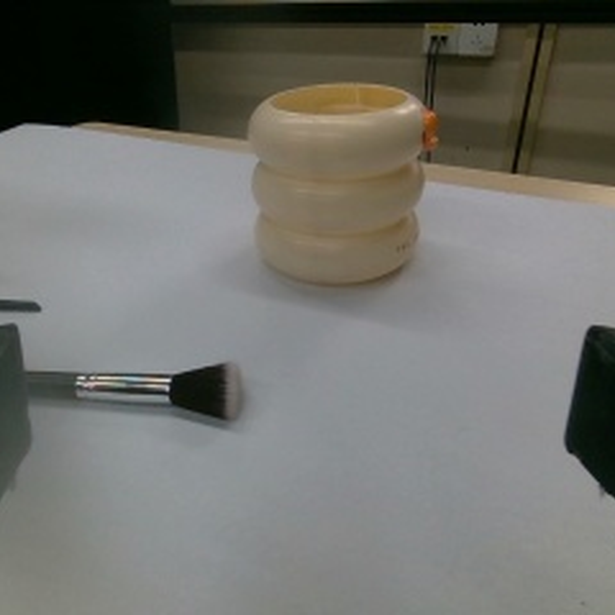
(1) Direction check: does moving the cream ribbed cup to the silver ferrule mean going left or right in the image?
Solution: left
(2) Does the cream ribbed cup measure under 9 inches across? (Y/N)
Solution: Y
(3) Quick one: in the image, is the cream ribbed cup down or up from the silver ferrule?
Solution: up
